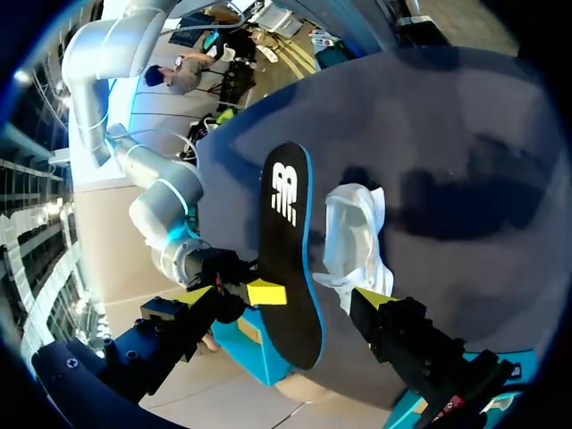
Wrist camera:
For the insole at column 286, row 242 and point column 164, row 277, which is farther from the camera? Answer: Point column 164, row 277.
From this vantage point, how far off is point column 182, row 210? Answer: About 12.9 inches.
If I'm looking through this camera, how far away is point column 249, row 117? Answer: About 22.2 inches.
Camera-to-point column 347, row 225 range? Answer: About 12.7 inches.
